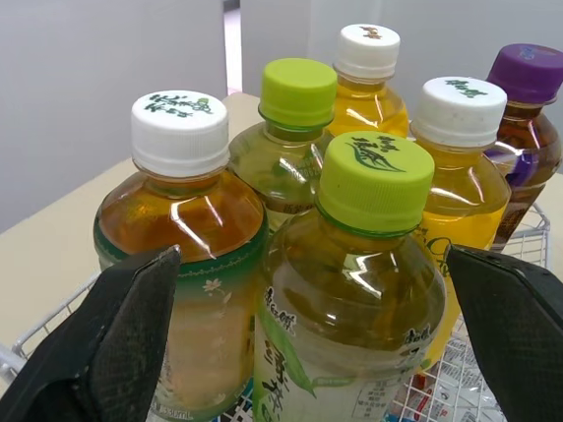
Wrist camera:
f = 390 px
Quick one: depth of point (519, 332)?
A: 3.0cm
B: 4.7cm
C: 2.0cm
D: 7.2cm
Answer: D
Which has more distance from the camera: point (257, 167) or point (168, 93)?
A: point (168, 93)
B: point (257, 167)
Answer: B
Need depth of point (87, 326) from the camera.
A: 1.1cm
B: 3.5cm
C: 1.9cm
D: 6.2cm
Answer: D
